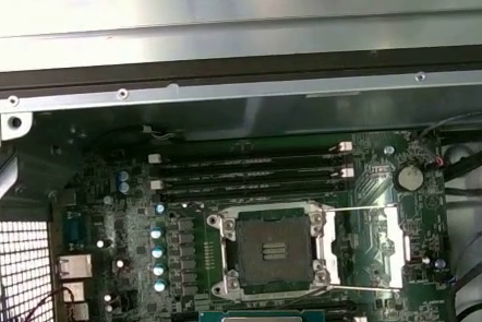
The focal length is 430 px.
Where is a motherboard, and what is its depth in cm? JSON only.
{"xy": [324, 223], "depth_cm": 33.9}
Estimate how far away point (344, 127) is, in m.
0.33
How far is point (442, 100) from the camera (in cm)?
24.5
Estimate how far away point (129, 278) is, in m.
0.34
